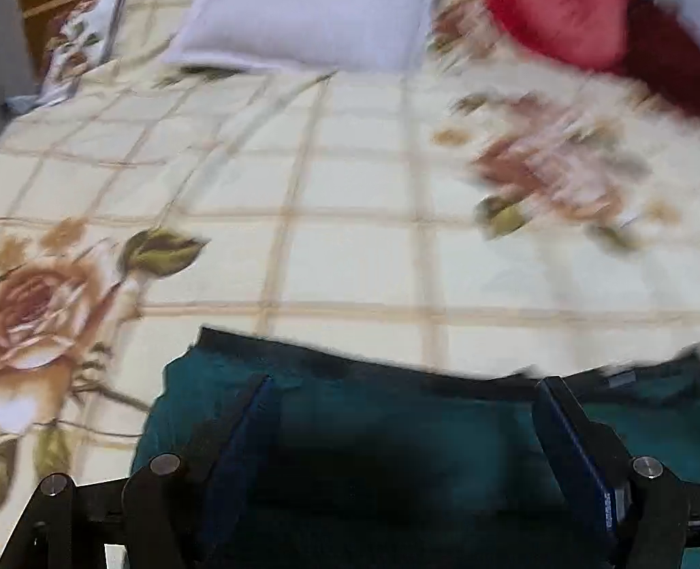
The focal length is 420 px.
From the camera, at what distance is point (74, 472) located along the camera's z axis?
0.629ft

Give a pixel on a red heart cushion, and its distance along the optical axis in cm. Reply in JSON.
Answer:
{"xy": [560, 5], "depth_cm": 72.8}

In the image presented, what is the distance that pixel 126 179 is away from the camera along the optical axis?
1.235ft

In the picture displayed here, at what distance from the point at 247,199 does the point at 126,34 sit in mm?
540

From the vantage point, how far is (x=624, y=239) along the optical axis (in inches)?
13.92

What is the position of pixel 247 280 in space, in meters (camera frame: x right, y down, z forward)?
(-0.074, -0.003, 0.298)

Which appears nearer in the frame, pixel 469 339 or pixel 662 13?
pixel 469 339

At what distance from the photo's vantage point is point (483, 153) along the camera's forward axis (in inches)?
17.00

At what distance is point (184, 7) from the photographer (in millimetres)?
586

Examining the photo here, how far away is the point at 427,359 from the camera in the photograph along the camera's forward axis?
0.26 meters

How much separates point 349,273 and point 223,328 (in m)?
0.10

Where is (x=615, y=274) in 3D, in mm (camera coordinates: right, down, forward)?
(236, -9, 321)

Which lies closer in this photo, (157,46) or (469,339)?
(469,339)

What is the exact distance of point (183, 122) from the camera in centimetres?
45.5

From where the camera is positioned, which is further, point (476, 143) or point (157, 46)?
point (157, 46)

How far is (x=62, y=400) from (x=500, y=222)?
1.231 ft

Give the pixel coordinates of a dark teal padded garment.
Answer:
(410, 448)

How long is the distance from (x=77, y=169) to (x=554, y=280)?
19.50 inches

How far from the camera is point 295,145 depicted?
42.4 centimetres
